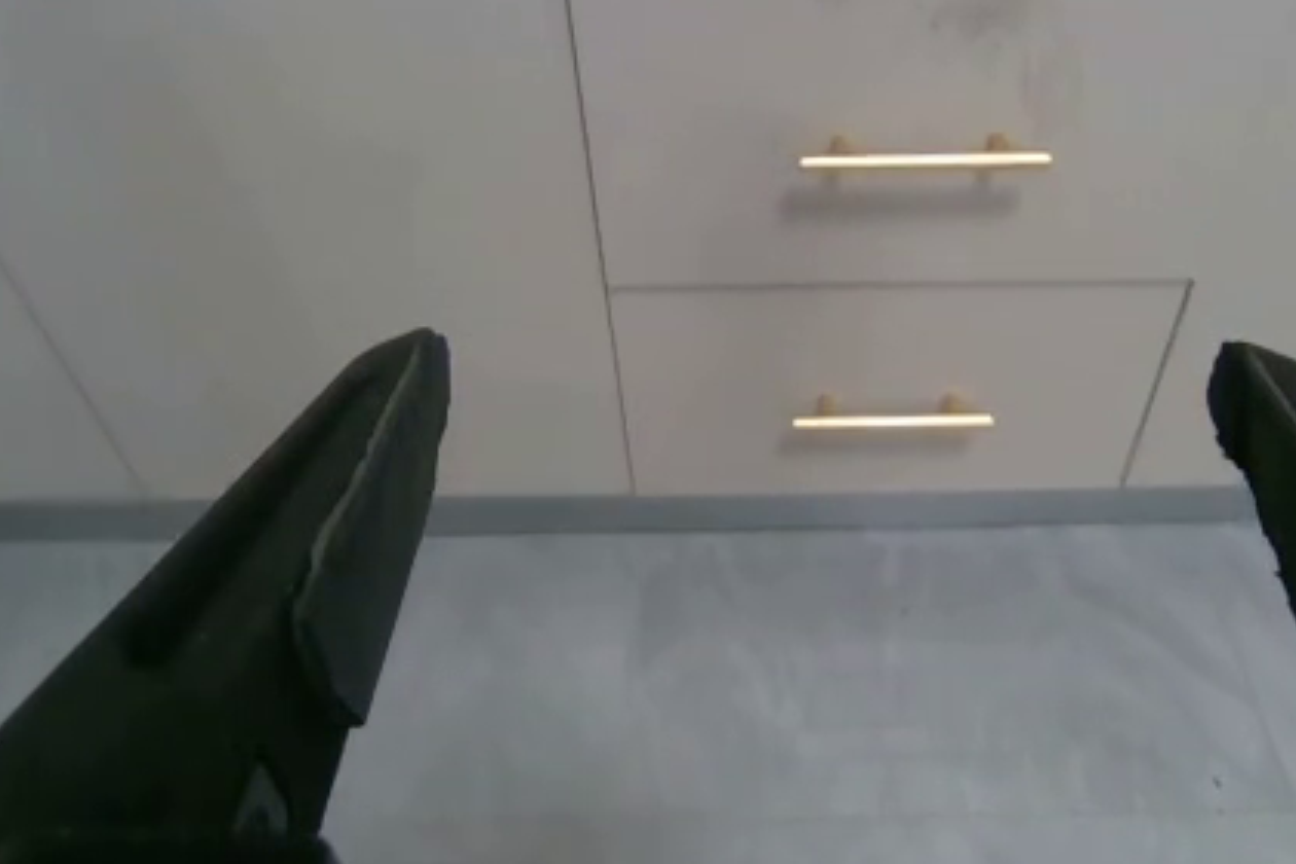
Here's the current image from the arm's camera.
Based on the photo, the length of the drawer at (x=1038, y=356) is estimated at 38.8 cm.
